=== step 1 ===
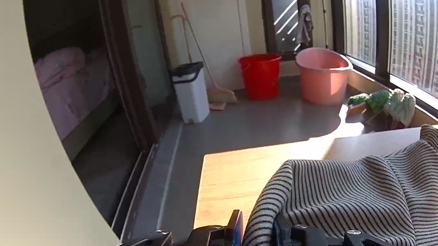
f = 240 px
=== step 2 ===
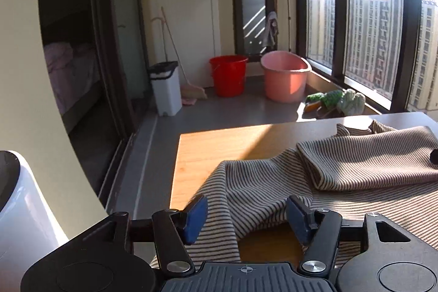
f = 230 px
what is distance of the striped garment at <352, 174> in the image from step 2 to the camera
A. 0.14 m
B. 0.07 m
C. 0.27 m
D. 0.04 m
C
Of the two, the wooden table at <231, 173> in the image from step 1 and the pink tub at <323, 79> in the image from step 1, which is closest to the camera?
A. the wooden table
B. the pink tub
A
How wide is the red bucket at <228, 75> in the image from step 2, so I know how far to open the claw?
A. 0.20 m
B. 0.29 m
B
